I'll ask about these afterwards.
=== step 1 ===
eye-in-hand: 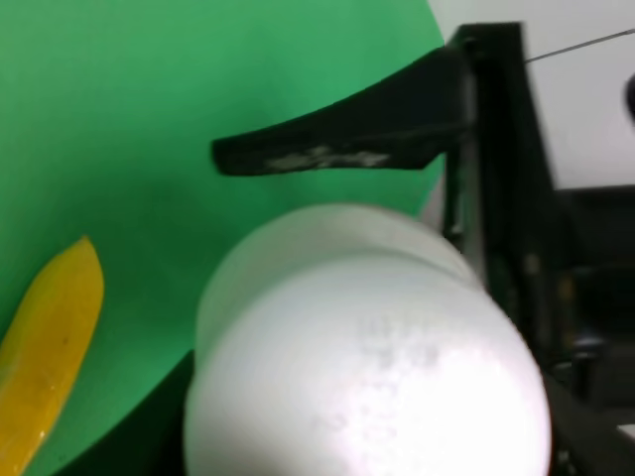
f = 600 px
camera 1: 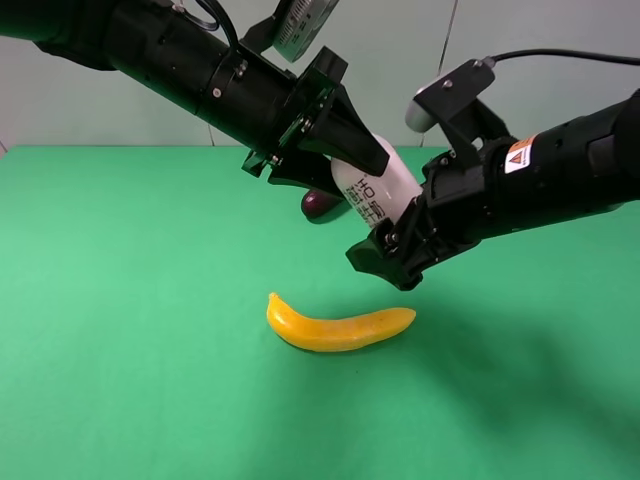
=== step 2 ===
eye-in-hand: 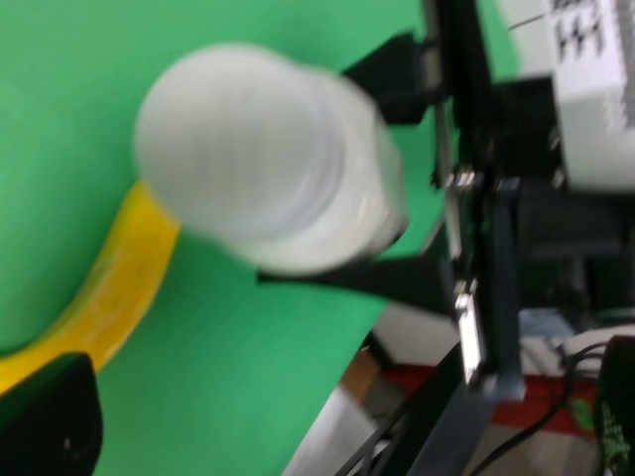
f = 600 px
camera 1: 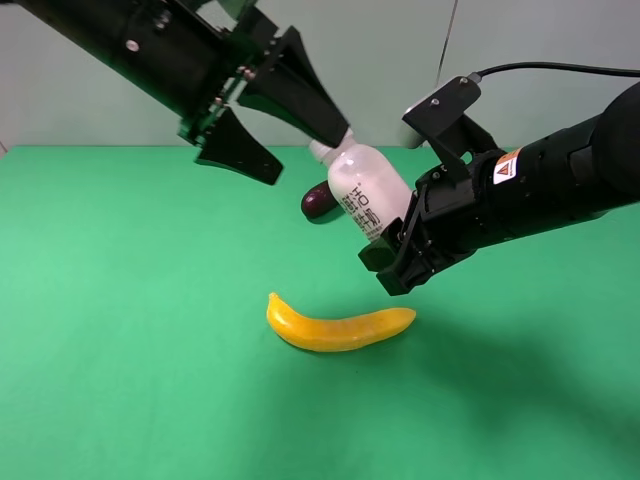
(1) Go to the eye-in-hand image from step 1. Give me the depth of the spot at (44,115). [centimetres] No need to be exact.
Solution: Estimated at 30 cm.
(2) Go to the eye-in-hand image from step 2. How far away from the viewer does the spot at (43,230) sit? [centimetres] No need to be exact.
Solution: It's 32 cm away.
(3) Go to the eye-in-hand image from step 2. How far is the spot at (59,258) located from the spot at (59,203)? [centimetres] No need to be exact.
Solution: Estimated: 3 cm.
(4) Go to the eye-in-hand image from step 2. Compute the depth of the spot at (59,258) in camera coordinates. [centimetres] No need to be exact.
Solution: I'd estimate 32 cm.
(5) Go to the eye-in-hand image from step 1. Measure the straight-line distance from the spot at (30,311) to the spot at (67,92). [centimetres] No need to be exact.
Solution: 11 cm
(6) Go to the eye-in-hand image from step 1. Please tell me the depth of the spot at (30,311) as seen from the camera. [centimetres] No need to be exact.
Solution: Its depth is about 26 cm.
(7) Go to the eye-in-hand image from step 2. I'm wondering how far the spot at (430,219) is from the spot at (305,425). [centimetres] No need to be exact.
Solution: About 23 cm.
